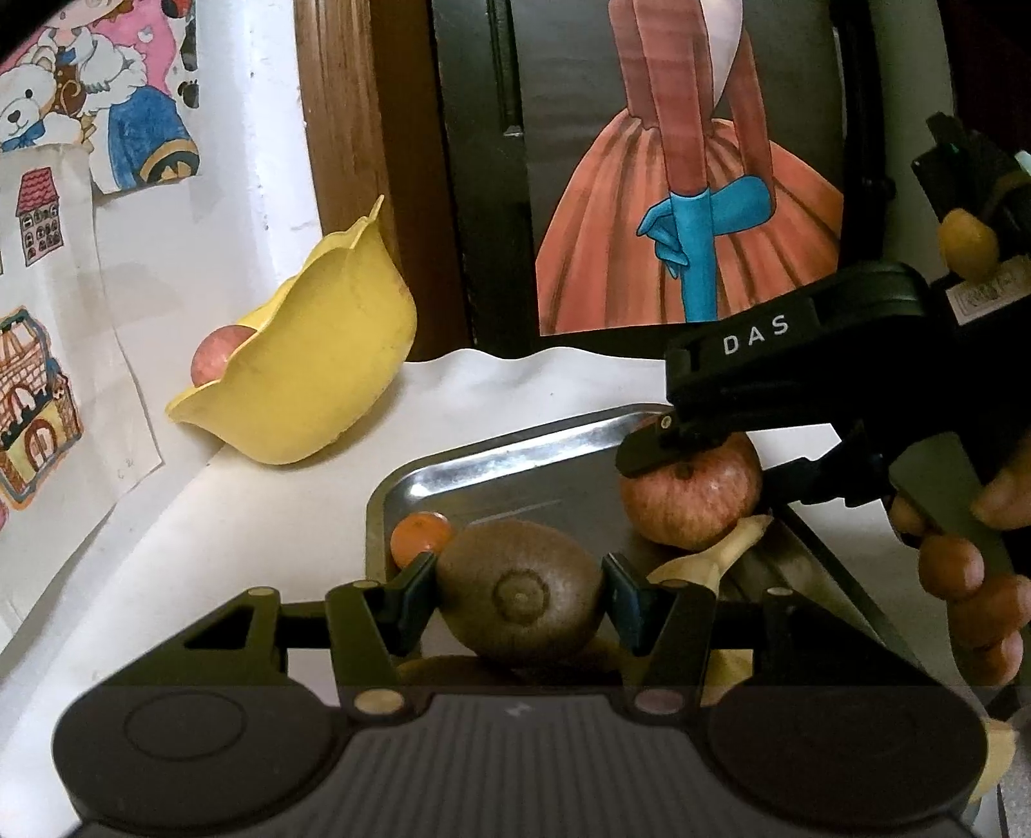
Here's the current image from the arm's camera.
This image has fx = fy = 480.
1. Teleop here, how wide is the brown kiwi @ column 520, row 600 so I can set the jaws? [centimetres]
roughly 4.6 centimeters
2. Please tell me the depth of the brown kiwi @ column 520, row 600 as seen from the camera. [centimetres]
About 12.0 centimeters.
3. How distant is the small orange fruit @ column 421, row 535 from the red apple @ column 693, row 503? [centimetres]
Looks like 12.3 centimeters.
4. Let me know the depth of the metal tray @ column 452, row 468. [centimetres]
It's 28.4 centimeters away.
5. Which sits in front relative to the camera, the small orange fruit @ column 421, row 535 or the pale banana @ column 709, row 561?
The pale banana.
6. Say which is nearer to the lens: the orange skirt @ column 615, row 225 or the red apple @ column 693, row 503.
The red apple is closer to the camera.
